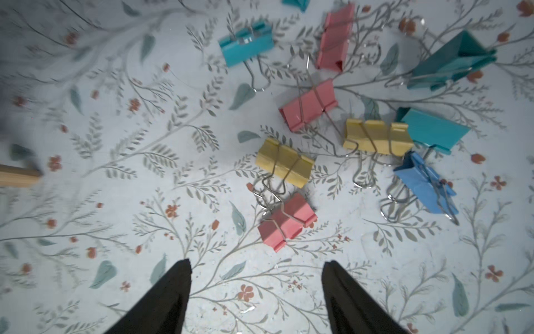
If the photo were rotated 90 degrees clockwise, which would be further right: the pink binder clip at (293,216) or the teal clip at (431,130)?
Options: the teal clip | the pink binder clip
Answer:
the teal clip
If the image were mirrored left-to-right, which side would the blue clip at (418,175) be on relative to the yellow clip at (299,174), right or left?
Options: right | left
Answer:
left
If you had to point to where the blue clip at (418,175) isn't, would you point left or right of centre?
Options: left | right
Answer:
left
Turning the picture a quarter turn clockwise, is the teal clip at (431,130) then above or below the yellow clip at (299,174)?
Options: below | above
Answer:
below
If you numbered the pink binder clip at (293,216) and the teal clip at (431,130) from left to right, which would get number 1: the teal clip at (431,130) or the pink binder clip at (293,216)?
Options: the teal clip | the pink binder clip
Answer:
the pink binder clip
